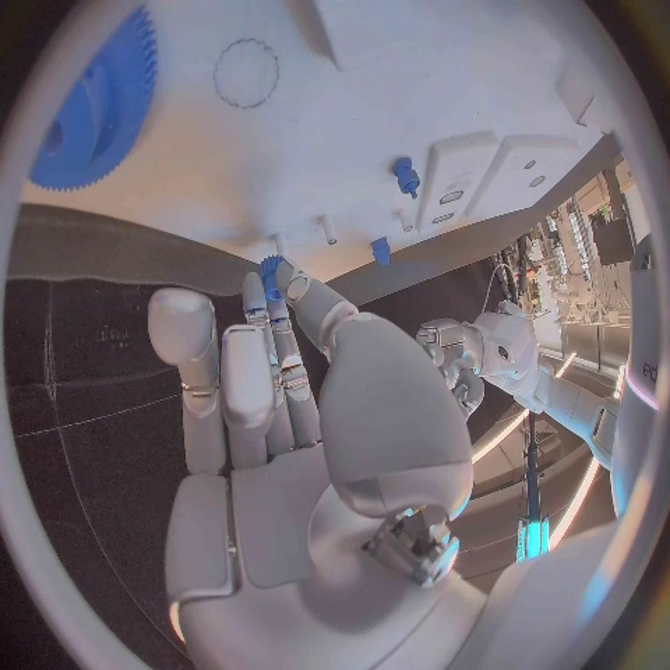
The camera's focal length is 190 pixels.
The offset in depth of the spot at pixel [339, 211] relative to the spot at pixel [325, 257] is -8 cm.
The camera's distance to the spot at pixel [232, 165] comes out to 7 cm.
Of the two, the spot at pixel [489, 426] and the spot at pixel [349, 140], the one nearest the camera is the spot at pixel [349, 140].
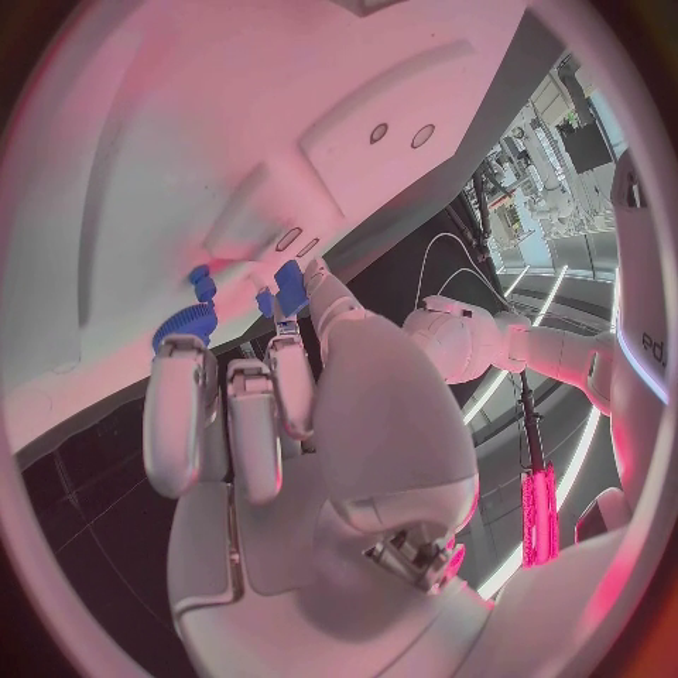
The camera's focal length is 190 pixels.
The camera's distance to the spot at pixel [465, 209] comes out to 57 cm.
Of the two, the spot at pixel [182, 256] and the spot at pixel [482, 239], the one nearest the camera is the spot at pixel [182, 256].
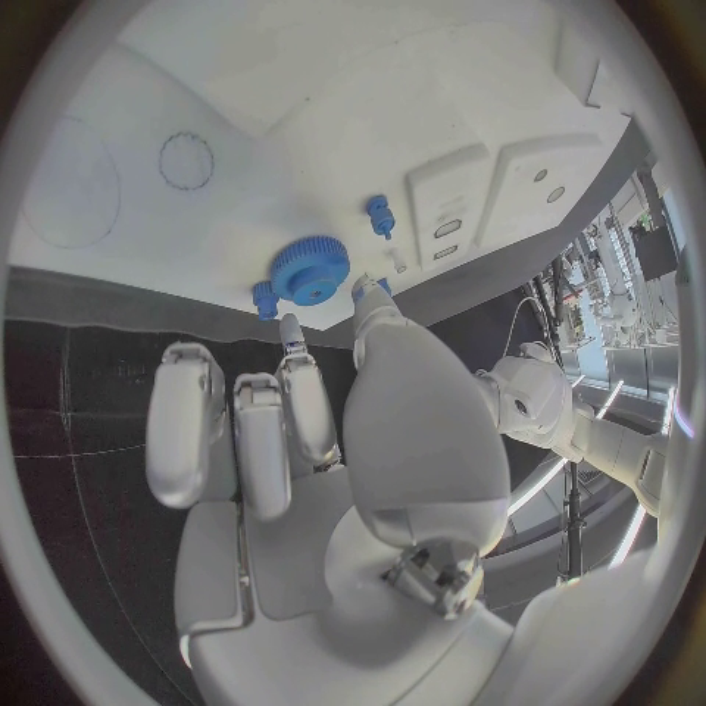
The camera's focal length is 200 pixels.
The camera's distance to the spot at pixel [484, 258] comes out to 22 cm.
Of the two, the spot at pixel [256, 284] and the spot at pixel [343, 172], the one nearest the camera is the spot at pixel [343, 172].
